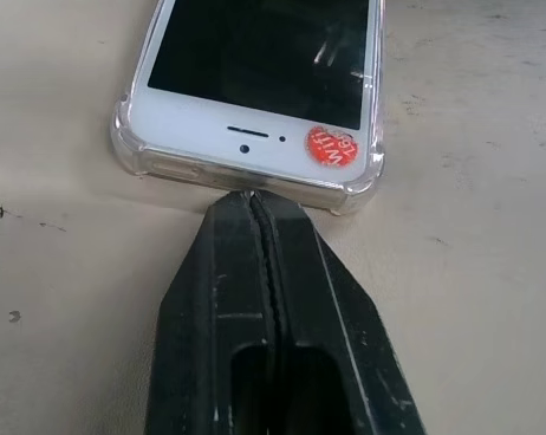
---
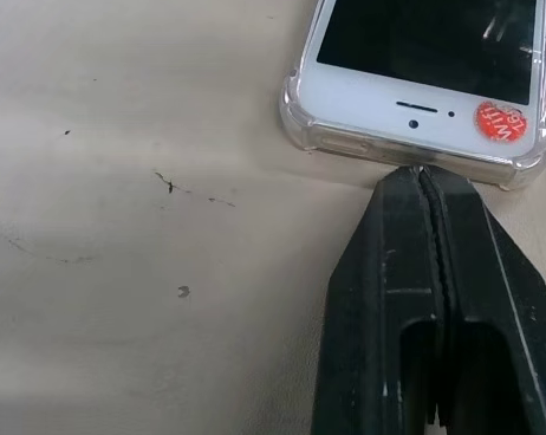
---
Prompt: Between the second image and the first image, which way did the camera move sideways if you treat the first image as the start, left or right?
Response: Left.

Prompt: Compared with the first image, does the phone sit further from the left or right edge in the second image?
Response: Left.

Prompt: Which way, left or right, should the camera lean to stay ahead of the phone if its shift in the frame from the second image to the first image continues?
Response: Left.

